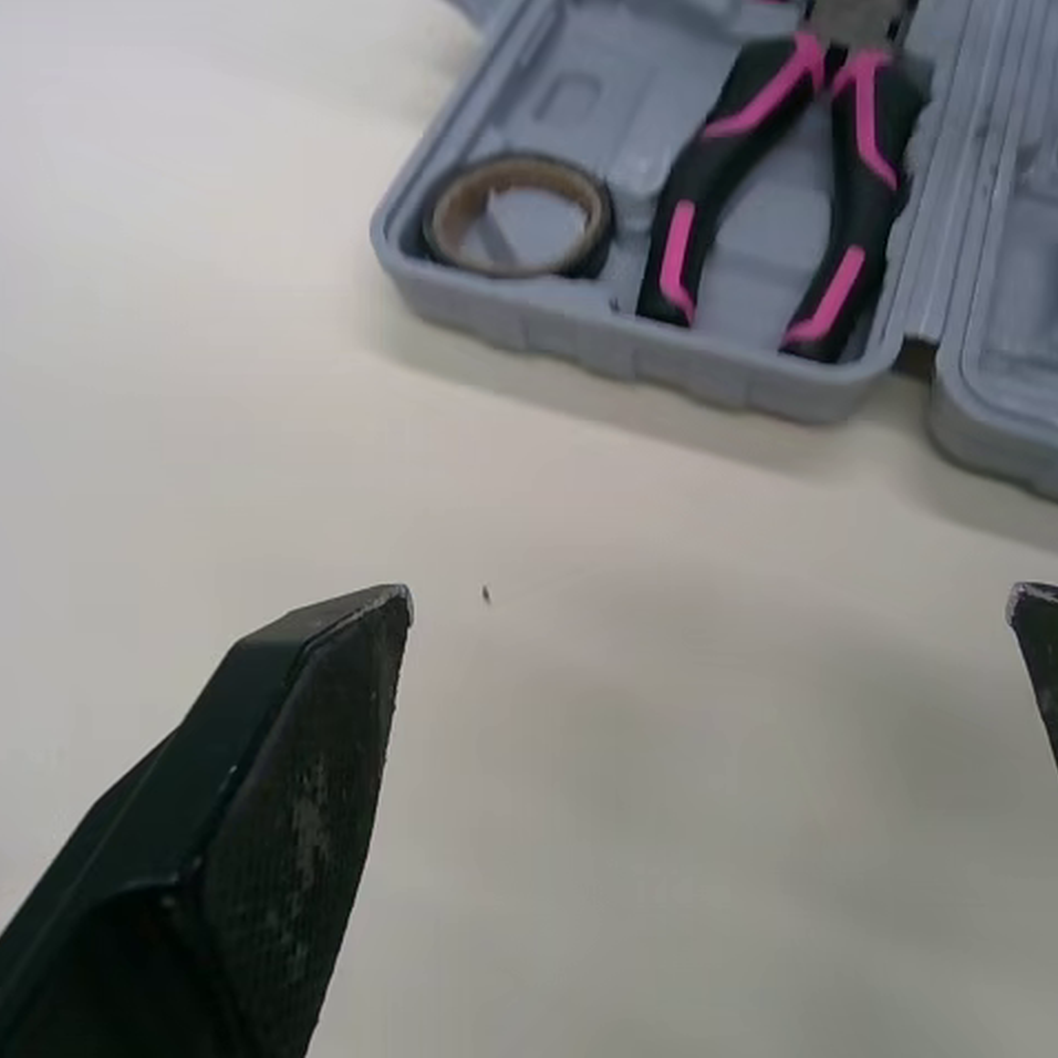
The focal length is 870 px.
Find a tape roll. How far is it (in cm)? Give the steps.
Position in the image: (454, 206)
Endpoints: (423, 215), (612, 215)
Size in the image = 612 - 423 = 189 px
Physical size ≈ 4.4 cm
Distance from the camera = focal length · physical size / size in the image = 870 · 4.4 / 189 = 20.3 cm
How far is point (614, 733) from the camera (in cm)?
16.0
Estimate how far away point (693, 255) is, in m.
0.20
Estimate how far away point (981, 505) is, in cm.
18.3
